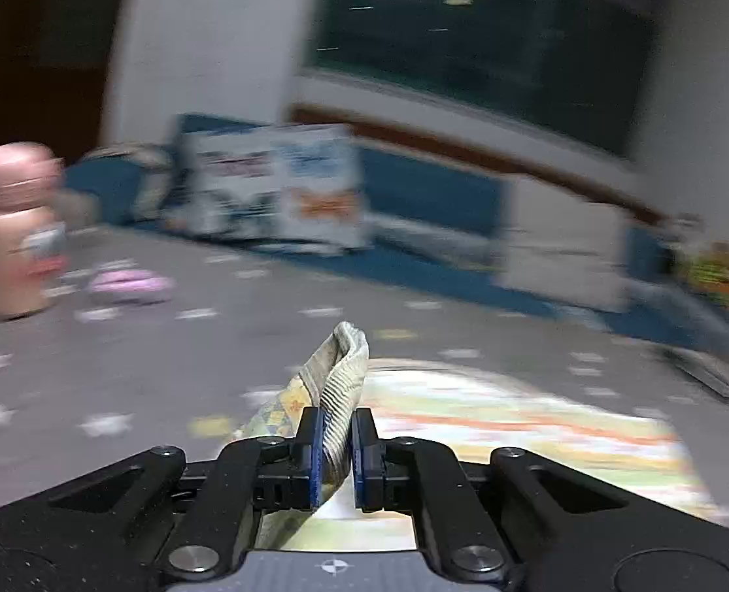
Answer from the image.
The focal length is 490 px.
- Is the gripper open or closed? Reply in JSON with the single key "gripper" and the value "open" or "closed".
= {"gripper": "closed"}
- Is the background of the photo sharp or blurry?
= The background is blurry.
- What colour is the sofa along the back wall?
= The sofa is blue.
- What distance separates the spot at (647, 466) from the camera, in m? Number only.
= 0.39
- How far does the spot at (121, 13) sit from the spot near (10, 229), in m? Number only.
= 2.03
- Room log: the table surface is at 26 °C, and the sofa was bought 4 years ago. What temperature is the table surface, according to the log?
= 26 °C
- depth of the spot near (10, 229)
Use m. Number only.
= 0.33
